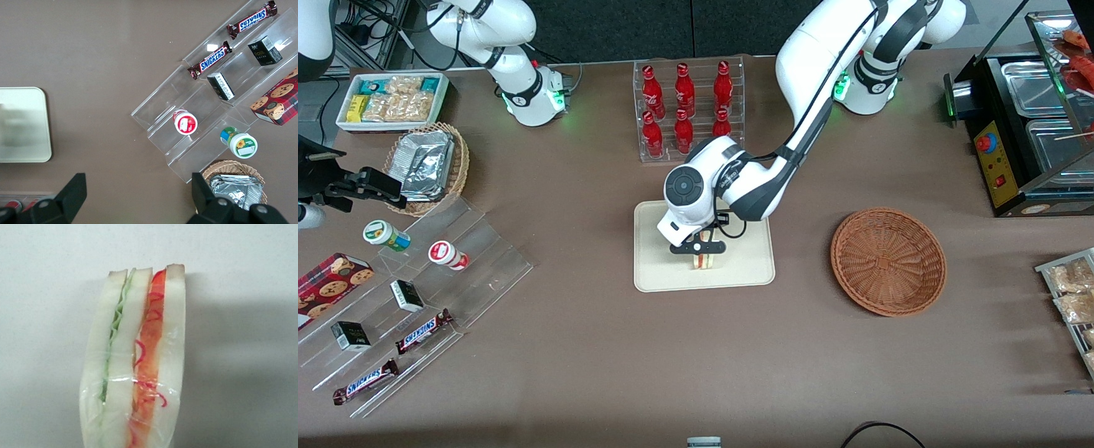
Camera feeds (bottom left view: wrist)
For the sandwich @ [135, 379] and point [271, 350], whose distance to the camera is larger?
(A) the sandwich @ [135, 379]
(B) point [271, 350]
B
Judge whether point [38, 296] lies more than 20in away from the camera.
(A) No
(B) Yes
A
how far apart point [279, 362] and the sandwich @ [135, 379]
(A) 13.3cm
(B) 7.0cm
A
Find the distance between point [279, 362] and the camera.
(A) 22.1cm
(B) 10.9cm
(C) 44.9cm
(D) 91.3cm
A
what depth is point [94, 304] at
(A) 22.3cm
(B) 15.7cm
A
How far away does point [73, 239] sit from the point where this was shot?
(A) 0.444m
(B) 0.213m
B
